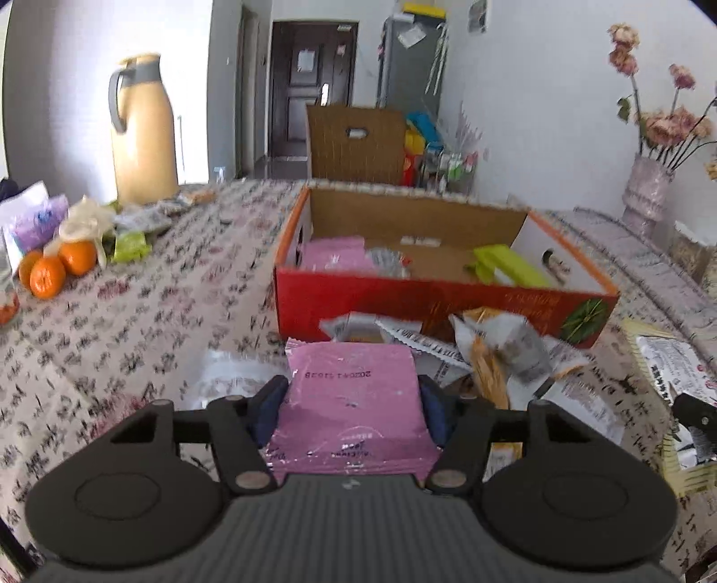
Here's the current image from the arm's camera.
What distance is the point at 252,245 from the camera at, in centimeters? 42.5
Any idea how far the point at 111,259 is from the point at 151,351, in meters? 0.220
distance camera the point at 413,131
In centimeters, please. 252.3
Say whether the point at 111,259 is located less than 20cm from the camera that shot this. no
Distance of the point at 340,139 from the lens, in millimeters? 1127
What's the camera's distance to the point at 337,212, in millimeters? 440
